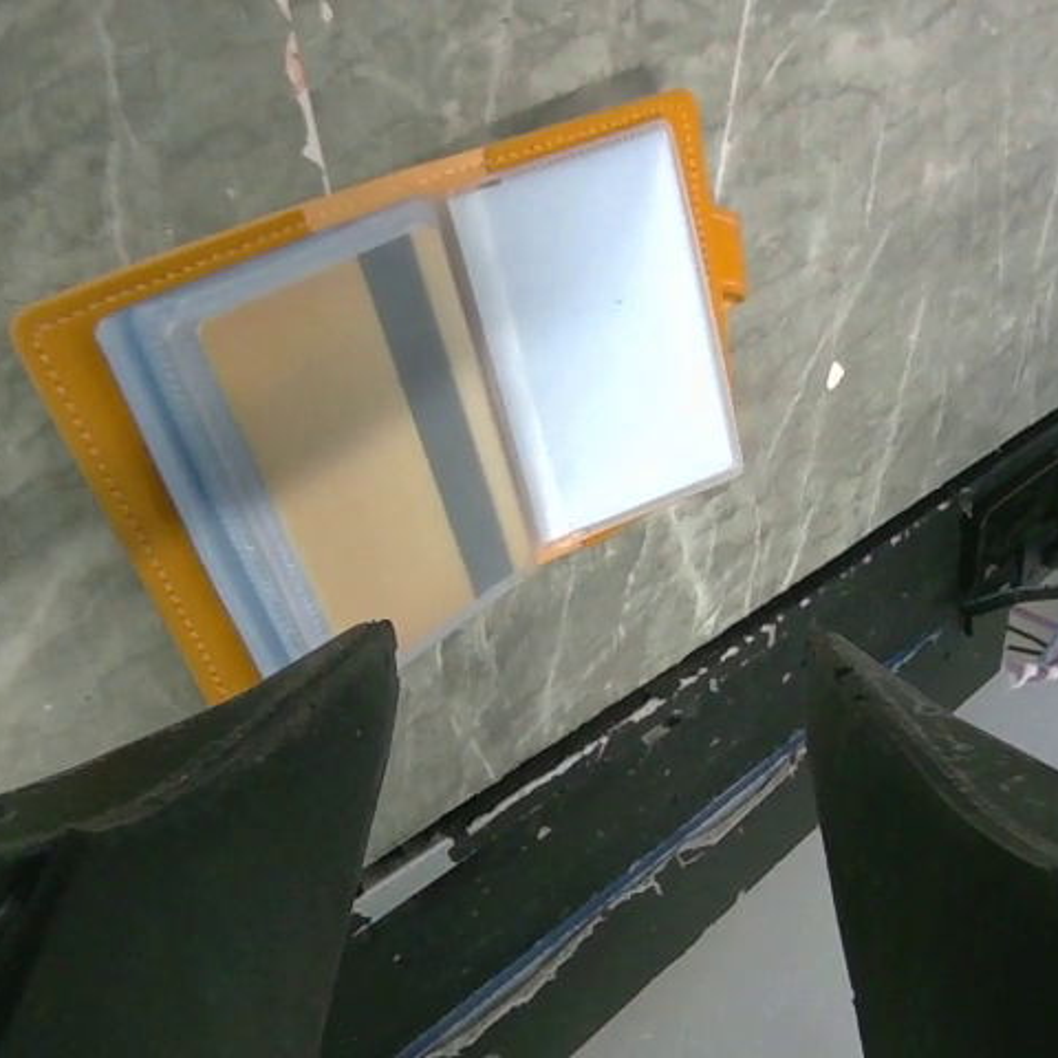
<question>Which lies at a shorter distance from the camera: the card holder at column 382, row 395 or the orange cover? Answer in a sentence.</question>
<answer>The closer one is the orange cover.</answer>
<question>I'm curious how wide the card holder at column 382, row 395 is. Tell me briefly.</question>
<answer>Around 9.7 centimeters across.</answer>
